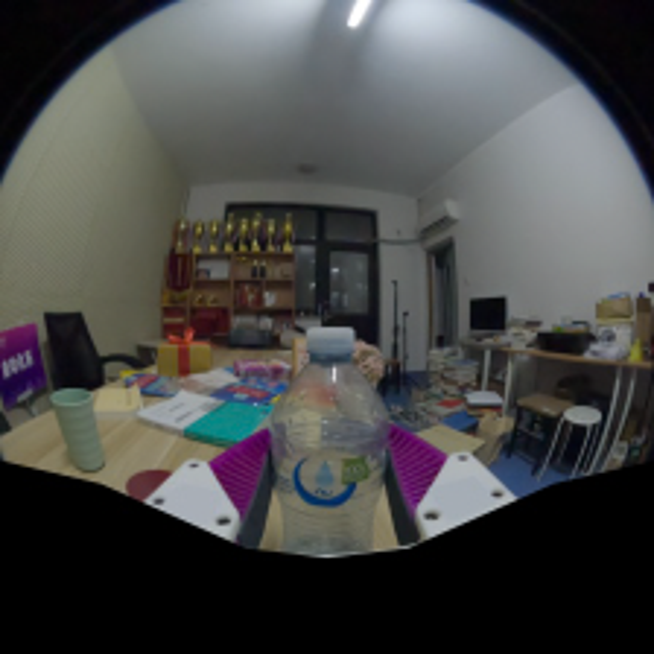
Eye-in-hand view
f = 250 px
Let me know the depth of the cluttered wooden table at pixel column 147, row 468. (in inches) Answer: The cluttered wooden table at pixel column 147, row 468 sits about 9.8 inches away.
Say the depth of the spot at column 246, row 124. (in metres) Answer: About 1.946 metres from the camera.
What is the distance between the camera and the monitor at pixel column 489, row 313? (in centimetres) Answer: It's roughly 236.1 centimetres from the lens.
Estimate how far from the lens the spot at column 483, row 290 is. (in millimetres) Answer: Maybe 2504 millimetres.
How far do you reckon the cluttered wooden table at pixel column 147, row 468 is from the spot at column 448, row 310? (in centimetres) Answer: roughly 392.6 centimetres
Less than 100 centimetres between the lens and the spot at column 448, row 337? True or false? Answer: false
